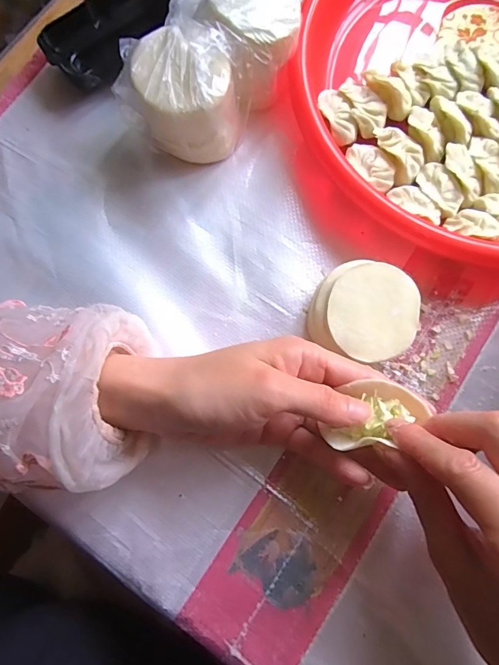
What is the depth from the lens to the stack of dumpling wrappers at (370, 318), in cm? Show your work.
Opposite edges: (307, 312), (420, 312)
Actual span across the view: about 7.5 cm
Apparent span = 420 - 307 = 113 px
Focal length: about 390 px
Depth = focal length * actual span / apparent span = 390 * 7.5 / 113 = 25.9 cm
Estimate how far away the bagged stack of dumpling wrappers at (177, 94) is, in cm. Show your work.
Opposite edges: (141, 38), (231, 154)
Actual span across the view: about 10.2 cm
Apparent span = sqrt((231 - 141)^2 + (154 - 38)^2) = 147 px
Depth = focal length * actual span / apparent span = 390 * 10.2 / 147 = 27.1 cm
